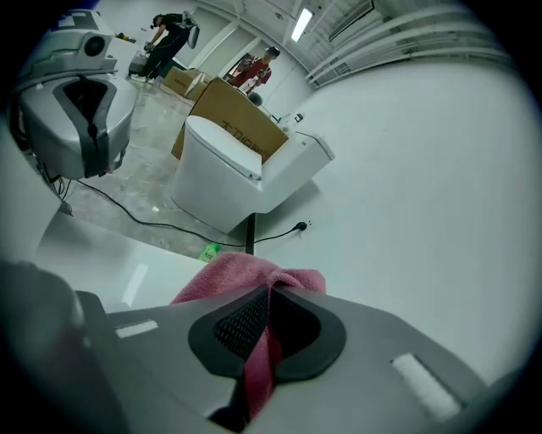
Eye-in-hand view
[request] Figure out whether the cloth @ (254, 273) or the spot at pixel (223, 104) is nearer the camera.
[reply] cloth @ (254, 273)
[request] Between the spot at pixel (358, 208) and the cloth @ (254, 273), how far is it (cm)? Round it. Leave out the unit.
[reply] 45
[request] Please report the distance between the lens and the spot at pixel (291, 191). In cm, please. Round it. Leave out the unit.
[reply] 56
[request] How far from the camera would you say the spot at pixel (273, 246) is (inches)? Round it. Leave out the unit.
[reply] 25
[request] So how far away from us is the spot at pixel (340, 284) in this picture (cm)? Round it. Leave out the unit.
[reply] 33
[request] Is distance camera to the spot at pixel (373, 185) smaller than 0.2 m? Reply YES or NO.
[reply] NO.
